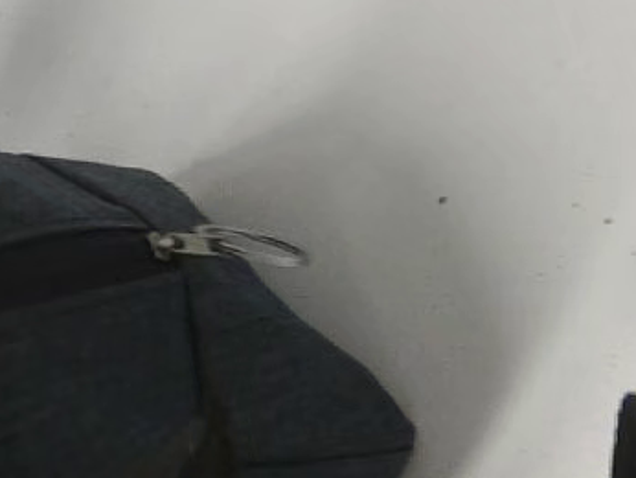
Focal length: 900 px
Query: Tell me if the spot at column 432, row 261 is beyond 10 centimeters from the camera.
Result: yes
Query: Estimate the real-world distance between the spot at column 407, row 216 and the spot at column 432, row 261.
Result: 1.7 centimeters
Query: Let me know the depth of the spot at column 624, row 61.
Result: 24.9 centimeters
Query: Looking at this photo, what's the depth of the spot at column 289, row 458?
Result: 22.0 centimeters
